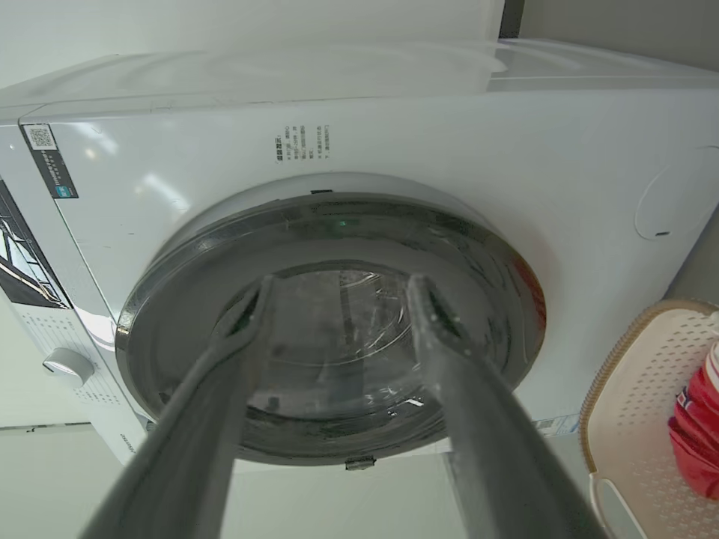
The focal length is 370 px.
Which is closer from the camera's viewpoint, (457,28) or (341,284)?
(341,284)

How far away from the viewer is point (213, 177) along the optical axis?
316mm

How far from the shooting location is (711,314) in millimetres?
333

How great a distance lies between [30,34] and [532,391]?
118.4 cm

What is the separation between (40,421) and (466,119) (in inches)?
73.10

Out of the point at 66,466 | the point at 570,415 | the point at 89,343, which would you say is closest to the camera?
the point at 89,343

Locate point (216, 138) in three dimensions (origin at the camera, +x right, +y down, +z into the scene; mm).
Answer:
(-119, -109, 298)

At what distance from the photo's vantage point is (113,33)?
0.72 m

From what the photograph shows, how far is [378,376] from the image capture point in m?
0.58

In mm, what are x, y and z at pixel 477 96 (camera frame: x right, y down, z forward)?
(100, -148, 316)

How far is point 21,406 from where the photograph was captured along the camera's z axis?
128.8 cm

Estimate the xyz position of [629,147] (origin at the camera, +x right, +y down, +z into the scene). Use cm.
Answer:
(26.8, -12.2, 37.2)

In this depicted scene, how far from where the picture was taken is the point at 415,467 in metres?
1.35

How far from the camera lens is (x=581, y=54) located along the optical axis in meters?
0.54

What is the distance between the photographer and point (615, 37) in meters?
0.59

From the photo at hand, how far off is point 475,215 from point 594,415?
0.36m

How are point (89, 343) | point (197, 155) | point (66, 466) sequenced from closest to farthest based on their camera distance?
point (197, 155) < point (89, 343) < point (66, 466)

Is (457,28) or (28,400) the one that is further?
(28,400)

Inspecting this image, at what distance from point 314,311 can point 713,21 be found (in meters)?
0.62

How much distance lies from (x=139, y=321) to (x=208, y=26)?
0.70 m

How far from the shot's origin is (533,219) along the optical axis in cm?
40.2

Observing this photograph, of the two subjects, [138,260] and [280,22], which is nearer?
[138,260]

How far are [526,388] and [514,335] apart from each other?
0.21 metres
